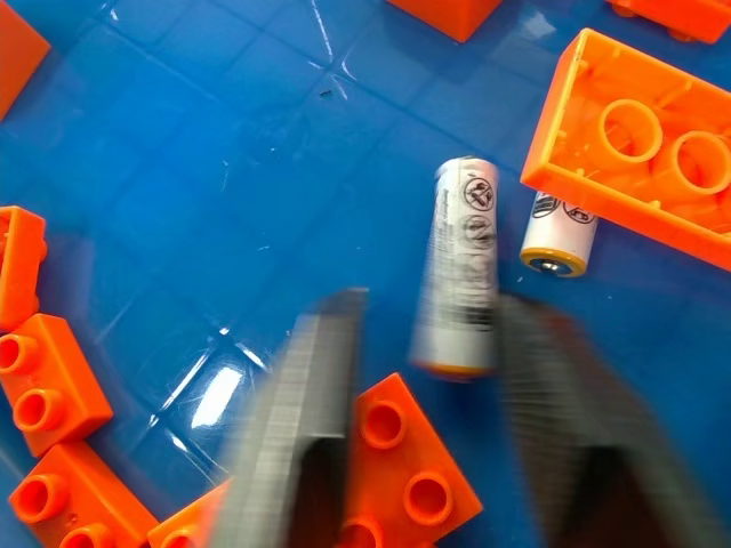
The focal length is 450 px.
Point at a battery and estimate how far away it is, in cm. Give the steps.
Location: (458, 280)
Edge pixels: (450, 375), (466, 158)
Span in pixels = √((466 − 450)² + (375 − 158)²) = 218 px
Actual span ≈ 5.3 cm
Depth = focal length × actual span ÷ span in pixels = 450 × 5.3 ÷ 218 = 10.9 cm
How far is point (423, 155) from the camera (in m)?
0.133
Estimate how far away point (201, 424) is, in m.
0.119
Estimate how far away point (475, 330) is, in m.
0.099
